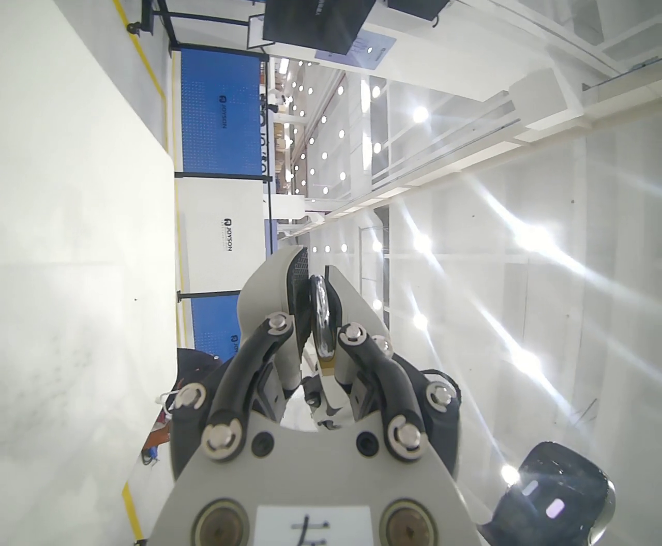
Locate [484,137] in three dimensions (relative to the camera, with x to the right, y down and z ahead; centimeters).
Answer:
(261.0, -217.3, 382.7)

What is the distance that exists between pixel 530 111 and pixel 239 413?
5.059 meters

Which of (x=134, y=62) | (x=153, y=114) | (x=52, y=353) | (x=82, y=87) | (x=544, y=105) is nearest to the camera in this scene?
(x=52, y=353)

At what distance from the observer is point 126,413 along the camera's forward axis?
0.365 m

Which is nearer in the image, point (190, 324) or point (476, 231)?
point (190, 324)

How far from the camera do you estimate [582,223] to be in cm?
342.2

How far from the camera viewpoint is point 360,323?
0.098m

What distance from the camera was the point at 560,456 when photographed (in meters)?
0.434

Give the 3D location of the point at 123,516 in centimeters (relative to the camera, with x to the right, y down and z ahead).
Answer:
(-119.6, 146.9, 132.4)

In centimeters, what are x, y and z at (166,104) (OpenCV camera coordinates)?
(-169.1, -184.3, 257.5)

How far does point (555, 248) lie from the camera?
362.6 centimetres

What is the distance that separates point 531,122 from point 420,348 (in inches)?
163.02

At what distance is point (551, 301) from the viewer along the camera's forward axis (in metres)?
3.657

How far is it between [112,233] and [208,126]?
3.118 m

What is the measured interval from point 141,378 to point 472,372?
508.9cm

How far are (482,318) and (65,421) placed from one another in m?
4.973

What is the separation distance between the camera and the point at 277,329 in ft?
0.301

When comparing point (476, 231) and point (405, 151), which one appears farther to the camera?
point (405, 151)

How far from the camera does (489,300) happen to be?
13.388 feet

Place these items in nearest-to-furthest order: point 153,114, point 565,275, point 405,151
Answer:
point 153,114, point 565,275, point 405,151

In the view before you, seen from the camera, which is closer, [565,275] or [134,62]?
[134,62]

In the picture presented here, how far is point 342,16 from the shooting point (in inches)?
73.38

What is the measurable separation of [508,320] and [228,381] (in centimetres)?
497.7
